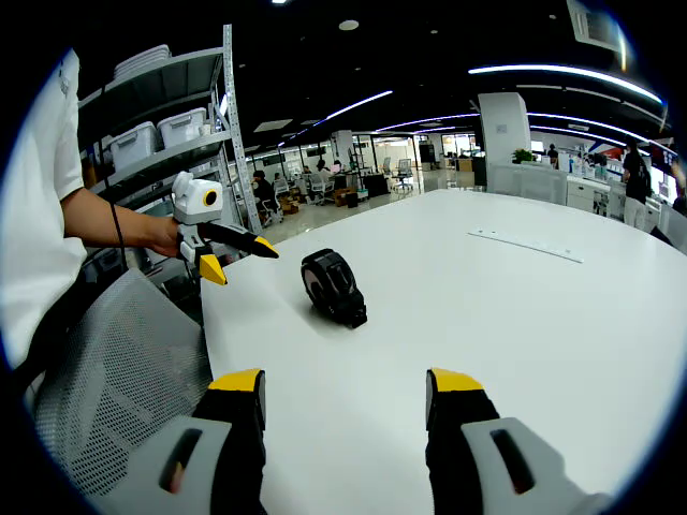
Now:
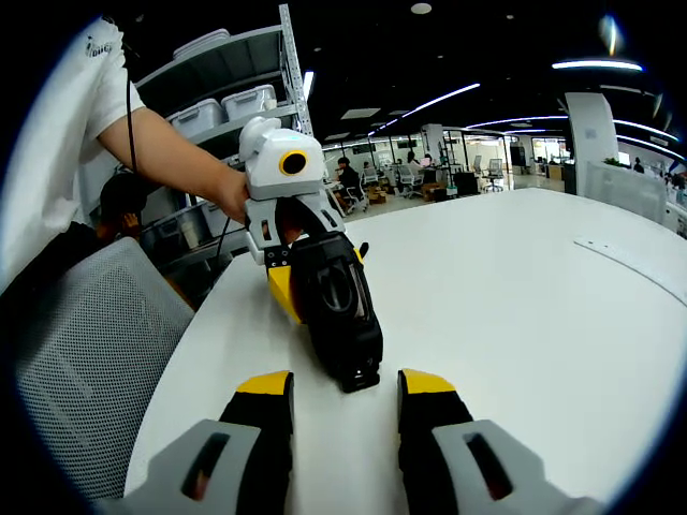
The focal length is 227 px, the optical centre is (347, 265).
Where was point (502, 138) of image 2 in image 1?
[412, 138]
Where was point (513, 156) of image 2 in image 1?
[422, 153]
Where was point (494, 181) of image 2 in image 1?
[404, 180]
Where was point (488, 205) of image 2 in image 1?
[402, 211]
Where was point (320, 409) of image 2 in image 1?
[344, 340]
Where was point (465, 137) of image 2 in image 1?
[374, 140]
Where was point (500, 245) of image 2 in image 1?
[412, 243]
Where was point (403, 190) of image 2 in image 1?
[314, 198]
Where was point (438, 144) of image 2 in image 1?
[348, 150]
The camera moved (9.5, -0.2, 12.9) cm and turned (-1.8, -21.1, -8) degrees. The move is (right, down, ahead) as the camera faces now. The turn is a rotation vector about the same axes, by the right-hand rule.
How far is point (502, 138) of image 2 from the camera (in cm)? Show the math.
Same point in image 1: (412, 138)
Lens distortion: too large to triangulate
Depth by eye ≈ 445.9 cm
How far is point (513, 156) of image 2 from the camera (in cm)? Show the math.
Same point in image 1: (422, 153)
Lens distortion: too large to triangulate
Depth by eye ≈ 432.0 cm
